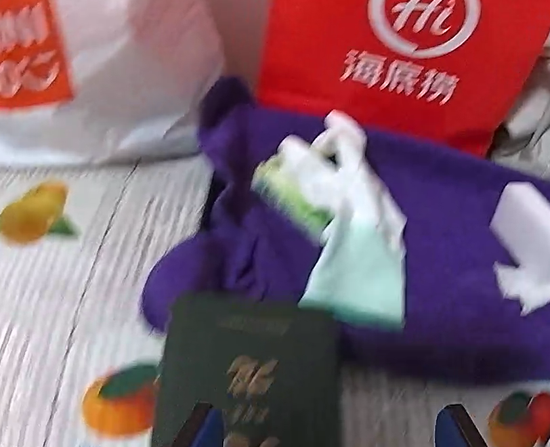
Point (339, 388) is how far from the camera? 16.4cm
Checking: how far is point (143, 239) from my camera right now? 28.3cm
What's the camera depth reading for point (446, 344)? 21.7cm
What's the extra depth of point (117, 372) beyond point (219, 392)? 6.0cm
What's the range from the camera to point (94, 440)? 18.6cm
How far is point (339, 388) away from point (94, 440)? 13.5cm
please estimate depth for point (79, 283) 25.1cm
what's the real distance point (117, 372) to point (219, 392) 9.2cm
